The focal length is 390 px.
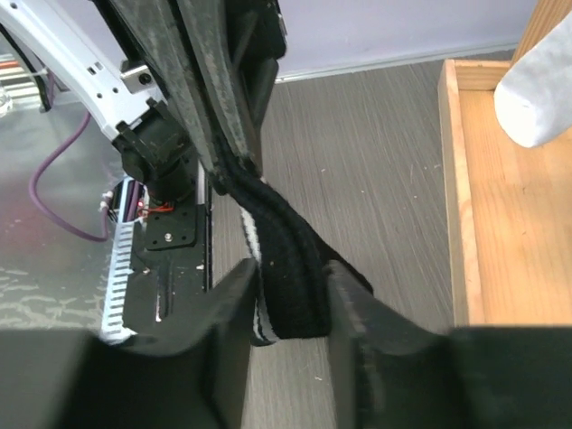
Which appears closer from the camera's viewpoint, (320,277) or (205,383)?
(205,383)

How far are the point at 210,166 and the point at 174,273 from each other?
0.41 meters

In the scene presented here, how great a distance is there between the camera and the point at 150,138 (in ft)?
1.52

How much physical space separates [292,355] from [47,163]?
496 mm

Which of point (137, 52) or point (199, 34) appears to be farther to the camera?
point (137, 52)

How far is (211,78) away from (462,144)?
0.48 metres

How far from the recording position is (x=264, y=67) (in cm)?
17.3

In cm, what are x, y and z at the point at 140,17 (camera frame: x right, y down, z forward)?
(-4.6, -6.2, 12.4)

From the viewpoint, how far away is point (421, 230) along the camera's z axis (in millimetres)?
510

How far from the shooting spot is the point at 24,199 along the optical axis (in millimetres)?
611

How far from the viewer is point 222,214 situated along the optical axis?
1.830ft

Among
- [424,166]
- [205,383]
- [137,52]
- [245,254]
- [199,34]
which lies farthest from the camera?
[424,166]

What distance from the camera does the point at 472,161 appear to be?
0.56 m

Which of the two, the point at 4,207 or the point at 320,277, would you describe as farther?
the point at 4,207

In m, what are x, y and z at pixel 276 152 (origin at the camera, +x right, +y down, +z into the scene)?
(-0.014, -0.098, 0.616)

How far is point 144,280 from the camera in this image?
19.98 inches

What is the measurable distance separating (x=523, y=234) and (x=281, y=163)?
1.130ft

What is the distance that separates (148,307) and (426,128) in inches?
18.94

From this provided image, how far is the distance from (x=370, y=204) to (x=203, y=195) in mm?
240

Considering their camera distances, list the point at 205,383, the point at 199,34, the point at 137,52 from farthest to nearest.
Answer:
the point at 137,52, the point at 199,34, the point at 205,383

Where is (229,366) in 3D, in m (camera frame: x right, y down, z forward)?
(-0.012, 0.031, 0.081)

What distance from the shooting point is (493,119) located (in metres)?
0.60

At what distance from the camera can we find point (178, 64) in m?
0.12
